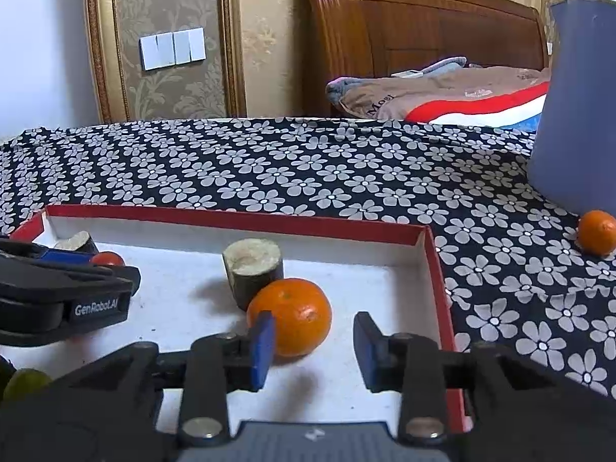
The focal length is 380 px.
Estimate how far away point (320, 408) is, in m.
0.17
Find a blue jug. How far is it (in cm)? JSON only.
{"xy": [597, 144], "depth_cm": 29.6}
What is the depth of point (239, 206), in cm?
34.2
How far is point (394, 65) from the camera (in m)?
1.22
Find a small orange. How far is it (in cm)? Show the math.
Position in the image: (298, 305)
Opposite edges: (264, 287), (320, 342)
Size in pixels = √((320 - 264)² + (342 - 287)²) = 78 px
Actual size ≈ 4.1 cm
Distance = focal length · actual size / size in pixels = 380 · 4.1 / 78 = 20.0 cm
